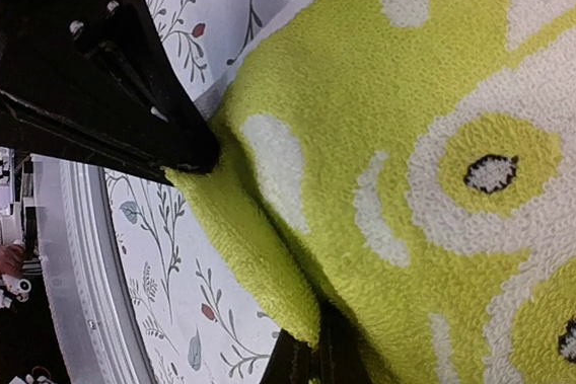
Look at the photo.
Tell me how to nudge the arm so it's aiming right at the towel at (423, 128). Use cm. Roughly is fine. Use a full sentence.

To point right at the towel at (423, 128), I need to shift 2 cm to the right and 6 cm up.

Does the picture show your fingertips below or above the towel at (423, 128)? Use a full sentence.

The fingertips appear below the towel at (423, 128) in the picture.

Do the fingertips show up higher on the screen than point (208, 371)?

Yes.

